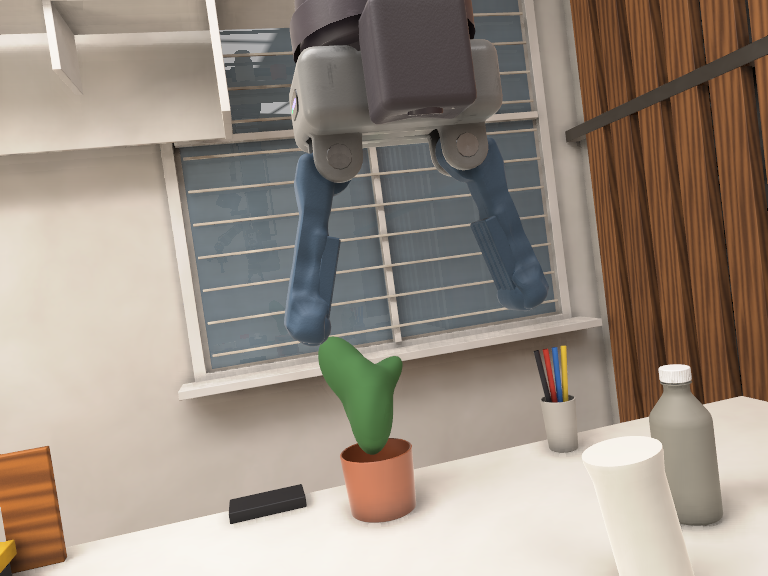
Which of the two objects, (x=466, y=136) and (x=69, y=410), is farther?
(x=69, y=410)

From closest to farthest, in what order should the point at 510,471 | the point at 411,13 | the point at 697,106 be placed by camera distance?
1. the point at 411,13
2. the point at 510,471
3. the point at 697,106

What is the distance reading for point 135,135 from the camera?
5.117 ft

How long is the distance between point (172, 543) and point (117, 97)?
1.21 m

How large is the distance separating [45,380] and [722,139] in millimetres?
1928

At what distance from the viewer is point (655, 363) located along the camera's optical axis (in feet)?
5.74

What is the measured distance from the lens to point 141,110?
156.3cm

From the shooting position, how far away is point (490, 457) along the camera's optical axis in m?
1.02

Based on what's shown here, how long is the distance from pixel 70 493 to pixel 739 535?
169.4 centimetres

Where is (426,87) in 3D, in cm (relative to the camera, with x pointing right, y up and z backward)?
(1.3, 6.2, -17.8)

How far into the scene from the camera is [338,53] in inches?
7.59

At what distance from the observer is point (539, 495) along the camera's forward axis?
0.84 meters

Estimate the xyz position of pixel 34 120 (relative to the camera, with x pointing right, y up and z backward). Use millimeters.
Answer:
(-916, 439, -1501)

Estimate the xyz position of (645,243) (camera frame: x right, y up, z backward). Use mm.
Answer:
(788, 134, -1726)

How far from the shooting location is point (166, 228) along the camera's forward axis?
1727 mm

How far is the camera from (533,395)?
2018mm

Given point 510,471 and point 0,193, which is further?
point 0,193

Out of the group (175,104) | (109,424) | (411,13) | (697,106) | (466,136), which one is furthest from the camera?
(109,424)

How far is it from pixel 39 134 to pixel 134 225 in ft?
1.11

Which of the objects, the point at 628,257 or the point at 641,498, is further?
the point at 628,257

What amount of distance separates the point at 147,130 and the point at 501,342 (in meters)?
1.22

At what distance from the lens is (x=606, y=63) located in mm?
1775

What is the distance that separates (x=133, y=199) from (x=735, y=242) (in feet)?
5.39
